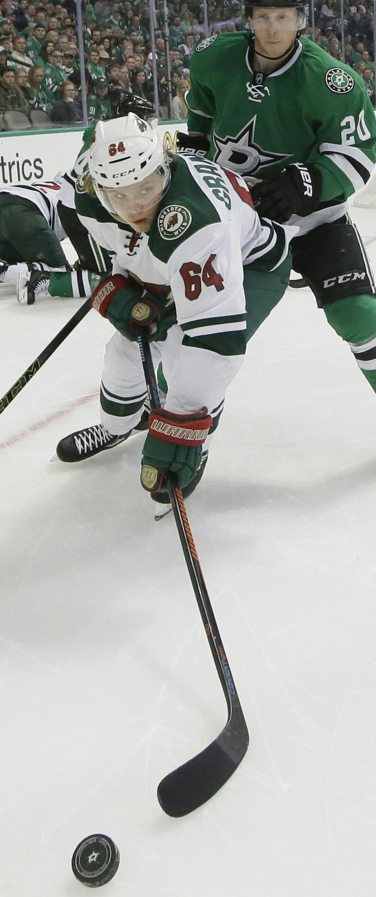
### Depth of the white hockey helmet located at (126, 159) from the viewer? Measure in feet. No need to be exact. Just the number.
9

### Report the depth value at the hockey skate located at (92, 441). Measure in feet. No need to be exact. Just the number.
12

### How far into the scene is the green hockey glove located at (173, 447), counting from the camera? Measure in feet. No need to be exact. Just the number.
9

### Between pixel (196, 426) and pixel (120, 387), which is nearer the lens?
pixel (196, 426)

### Checking: how far is pixel (198, 376) from my camera right now? Measure in feet. No need to be exact. Just the number.
9

### Report the point-to-point distance between the white hockey helmet located at (126, 159) and the green hockey glove located at (173, 447). Measure in feet. No need to be exact. Just the number.
2

